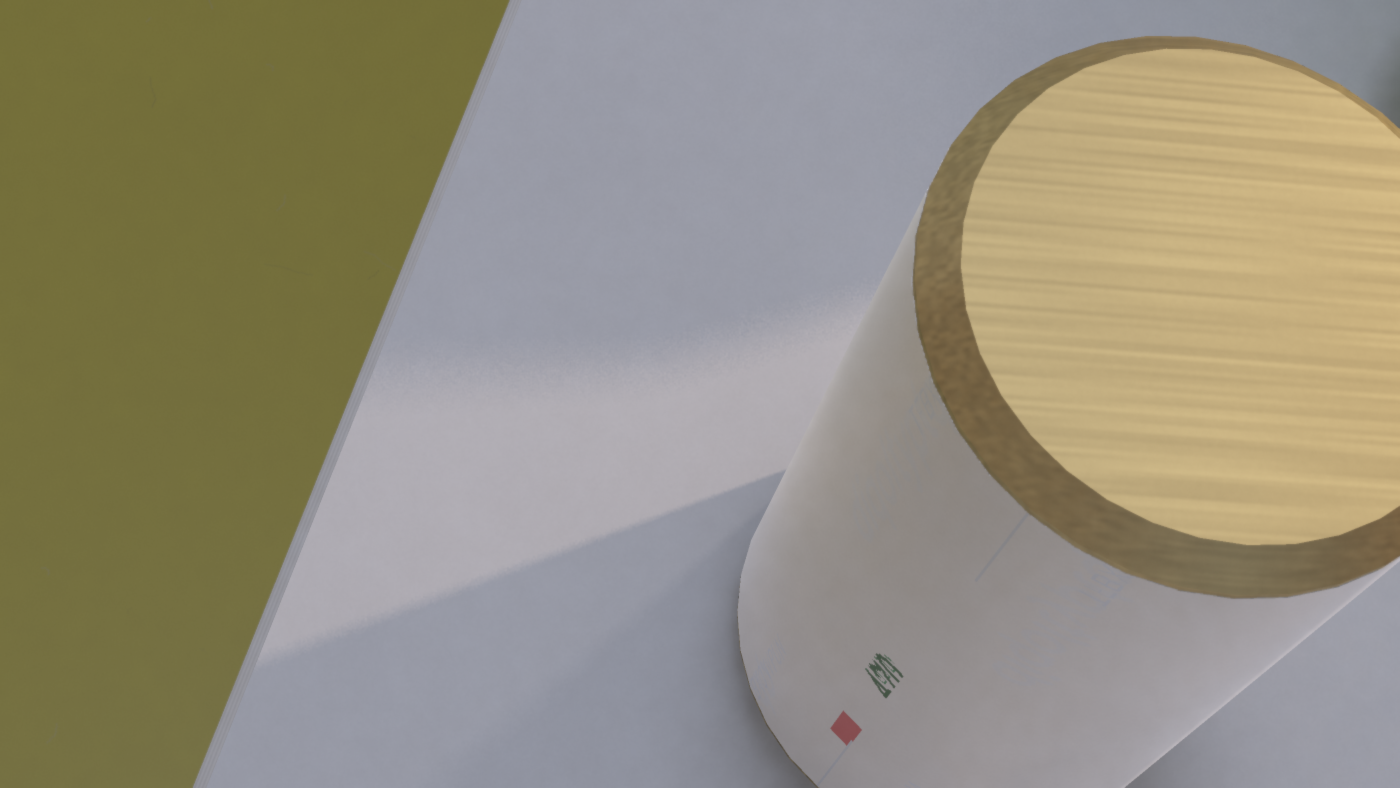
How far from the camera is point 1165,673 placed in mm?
286

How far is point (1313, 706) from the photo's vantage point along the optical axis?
385 millimetres

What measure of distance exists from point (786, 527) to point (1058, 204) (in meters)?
0.080

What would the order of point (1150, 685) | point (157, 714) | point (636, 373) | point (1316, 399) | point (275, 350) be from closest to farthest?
point (1316, 399)
point (1150, 685)
point (636, 373)
point (157, 714)
point (275, 350)

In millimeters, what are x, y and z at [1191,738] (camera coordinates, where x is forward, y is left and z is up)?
(380, -73, -51)

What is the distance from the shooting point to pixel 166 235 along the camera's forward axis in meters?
1.140

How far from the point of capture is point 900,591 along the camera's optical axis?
299 mm

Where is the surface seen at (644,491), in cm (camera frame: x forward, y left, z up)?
(38.2, 0.8, -1.5)

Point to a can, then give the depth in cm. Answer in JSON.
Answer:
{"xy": [1093, 430], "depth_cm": 26.1}

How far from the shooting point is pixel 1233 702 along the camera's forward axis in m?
0.384

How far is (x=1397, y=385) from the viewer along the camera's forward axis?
268 mm

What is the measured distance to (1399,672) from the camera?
390 mm

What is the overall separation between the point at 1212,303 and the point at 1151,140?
0.065 feet

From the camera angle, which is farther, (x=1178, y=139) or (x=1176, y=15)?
(x=1176, y=15)

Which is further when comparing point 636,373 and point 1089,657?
point 636,373

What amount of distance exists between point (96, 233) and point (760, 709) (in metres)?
0.826

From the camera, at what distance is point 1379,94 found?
431 millimetres

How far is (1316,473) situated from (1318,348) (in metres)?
0.014
